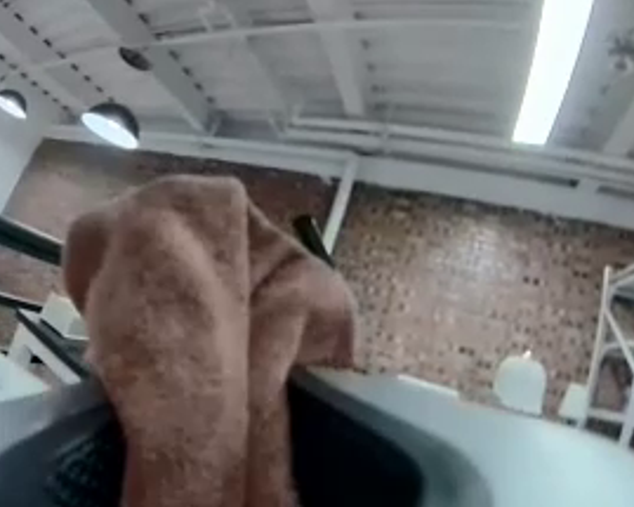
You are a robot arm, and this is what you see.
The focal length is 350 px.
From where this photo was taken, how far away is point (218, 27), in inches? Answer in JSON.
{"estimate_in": 88.2}

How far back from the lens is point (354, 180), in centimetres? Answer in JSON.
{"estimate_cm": 313.5}

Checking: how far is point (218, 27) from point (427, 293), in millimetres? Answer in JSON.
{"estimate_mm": 2549}

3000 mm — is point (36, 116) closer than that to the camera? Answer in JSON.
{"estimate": false}

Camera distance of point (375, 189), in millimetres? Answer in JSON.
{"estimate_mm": 3079}

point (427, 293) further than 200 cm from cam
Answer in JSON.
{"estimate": true}

